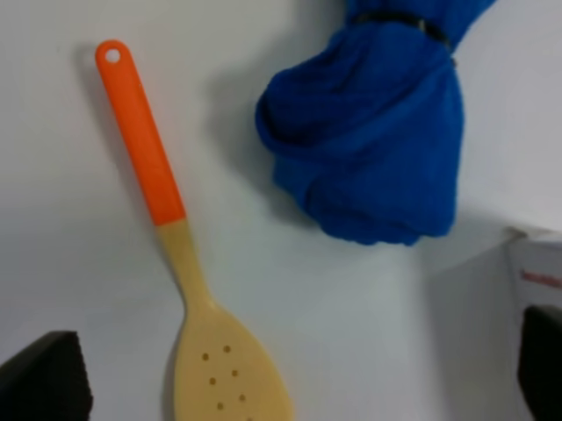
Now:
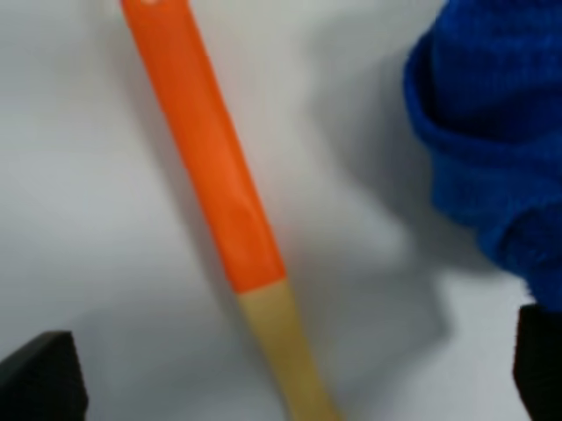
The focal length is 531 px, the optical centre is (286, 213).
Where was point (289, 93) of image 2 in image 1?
[194, 117]
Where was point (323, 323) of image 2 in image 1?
[214, 253]
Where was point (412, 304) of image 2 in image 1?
[267, 242]
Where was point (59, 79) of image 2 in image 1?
[54, 104]
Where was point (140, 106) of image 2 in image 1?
[104, 122]
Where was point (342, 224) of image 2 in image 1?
[226, 195]
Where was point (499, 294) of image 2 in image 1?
[317, 236]
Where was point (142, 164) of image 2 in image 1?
[104, 156]
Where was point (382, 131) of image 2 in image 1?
[249, 140]
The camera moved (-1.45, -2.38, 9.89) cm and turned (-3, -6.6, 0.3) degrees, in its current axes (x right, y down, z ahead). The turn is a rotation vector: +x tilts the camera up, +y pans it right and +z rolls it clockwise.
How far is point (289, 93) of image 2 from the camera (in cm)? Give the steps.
In image 1: (194, 117)
Lens distortion: small
With the camera's turn undone = (194, 117) rotated by (3, 6.6, -0.3) degrees = (255, 90)
Parallax in x = 255 - 289 = -34 px
Pixels from centre = 255 - 286 = -31 px
Depth = (focal length × move right - pixels from centre × move ahead) / parallax = (531 × (-1.45) - (-31) × 9.89) / (-34) = (-769.95 - (-306.59)) / (-34) = -463.36 / (-34) = 13.6 cm
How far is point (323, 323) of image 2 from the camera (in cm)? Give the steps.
In image 1: (214, 253)
Lens distortion: small
With the camera's turn undone = (214, 253) rotated by (3, 6.6, -0.3) degrees = (276, 225)
Parallax in y = 225 - 323 = -98 px
Pixels from centre = 225 - 213 = 12 px
Depth = (focal length × move down - pixels from centre × move ahead) / parallax = (531 × (-2.38) - 12 × 9.89) / (-98) = (-1263.78 - 118.68) / (-98) = -1382.46 / (-98) = 14.1 cm
